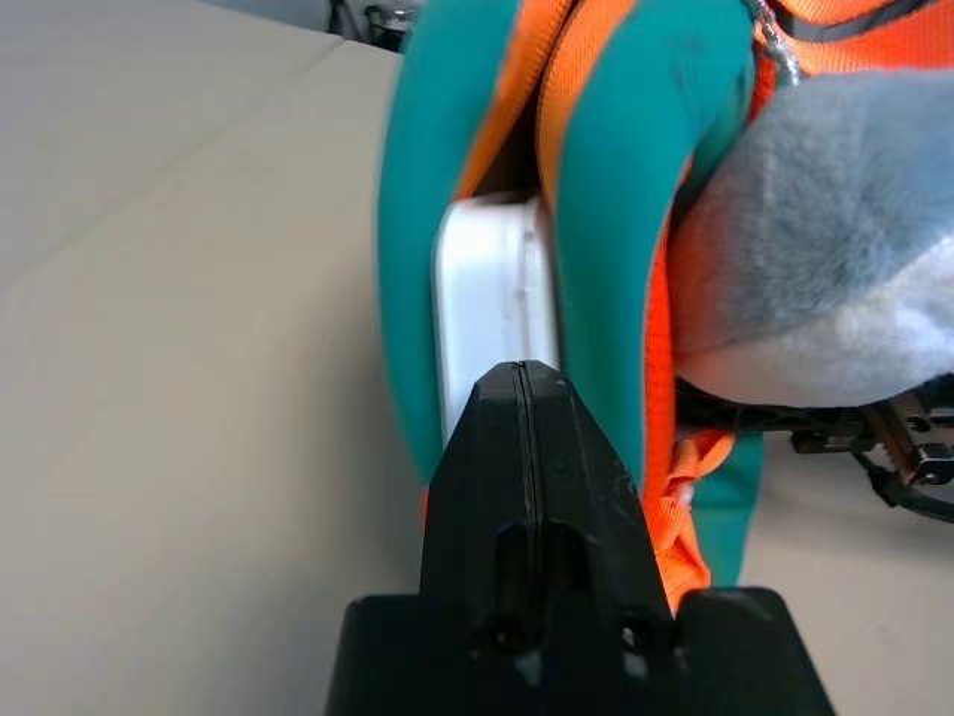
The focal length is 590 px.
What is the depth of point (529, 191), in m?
0.146
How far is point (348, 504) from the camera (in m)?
0.293
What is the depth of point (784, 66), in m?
0.129
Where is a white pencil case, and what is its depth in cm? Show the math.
Pixel: (492, 315)
Edges: (435, 323), (555, 314)
Size in the image = √((555 − 435)² + (323 − 314)²) = 120 px
Physical size ≈ 2.9 cm
Depth = focal length × physical size ÷ size in the image = 590 × 2.9 ÷ 120 = 14.3 cm
